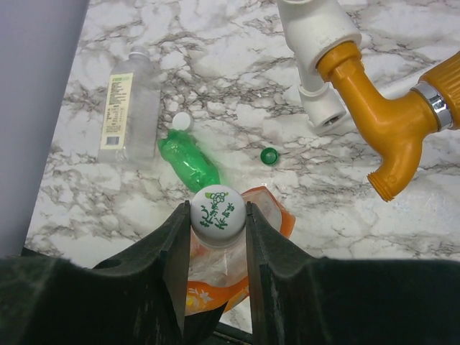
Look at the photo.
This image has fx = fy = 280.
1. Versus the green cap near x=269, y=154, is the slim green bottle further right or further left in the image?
left
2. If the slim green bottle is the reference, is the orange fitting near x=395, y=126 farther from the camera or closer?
closer
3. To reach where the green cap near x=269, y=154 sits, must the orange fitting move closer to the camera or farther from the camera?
farther
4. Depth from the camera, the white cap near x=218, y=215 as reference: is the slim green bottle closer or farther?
farther
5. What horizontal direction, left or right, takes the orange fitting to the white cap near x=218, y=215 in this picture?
left
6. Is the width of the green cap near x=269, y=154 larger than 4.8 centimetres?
no
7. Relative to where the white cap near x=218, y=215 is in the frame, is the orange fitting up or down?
up
